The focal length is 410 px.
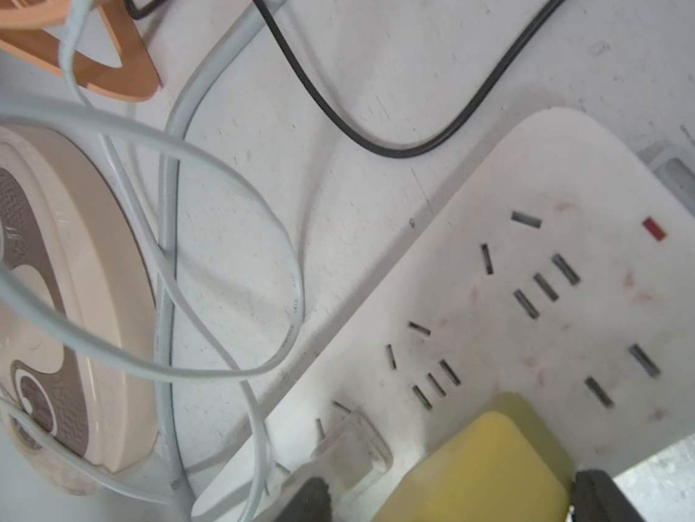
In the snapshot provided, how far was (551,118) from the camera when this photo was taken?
0.10m

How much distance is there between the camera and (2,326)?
0.914 feet

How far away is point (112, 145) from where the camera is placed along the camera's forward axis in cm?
22.6

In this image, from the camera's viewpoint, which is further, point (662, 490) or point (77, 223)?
point (77, 223)

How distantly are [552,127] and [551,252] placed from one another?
0.101ft

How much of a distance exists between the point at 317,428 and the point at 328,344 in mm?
35

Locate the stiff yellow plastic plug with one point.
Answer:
(453, 513)

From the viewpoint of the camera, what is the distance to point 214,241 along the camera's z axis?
19.7 cm

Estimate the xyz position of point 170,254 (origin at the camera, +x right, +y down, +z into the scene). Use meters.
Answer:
(-0.084, -0.003, 0.214)

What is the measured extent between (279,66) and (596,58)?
0.11m

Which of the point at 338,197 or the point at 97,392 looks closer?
the point at 338,197

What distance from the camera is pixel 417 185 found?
0.13 m

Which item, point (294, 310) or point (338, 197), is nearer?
point (338, 197)

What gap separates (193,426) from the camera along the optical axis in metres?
0.23

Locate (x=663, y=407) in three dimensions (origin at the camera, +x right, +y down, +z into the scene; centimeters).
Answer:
(7.9, 3.4, 9.6)

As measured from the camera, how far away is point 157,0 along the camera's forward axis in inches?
7.21

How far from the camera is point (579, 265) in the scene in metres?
0.10

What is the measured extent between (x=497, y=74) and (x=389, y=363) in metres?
0.09

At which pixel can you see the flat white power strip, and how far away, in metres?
[599, 283], 0.099 metres
